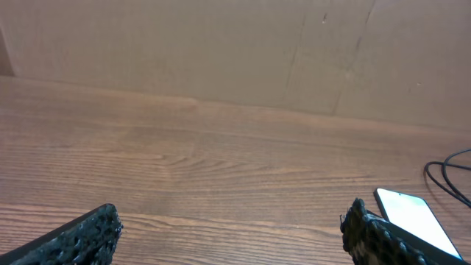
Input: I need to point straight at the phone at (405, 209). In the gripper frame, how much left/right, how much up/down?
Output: 251mm right, then 184mm down
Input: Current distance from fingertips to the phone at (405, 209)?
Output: 367mm
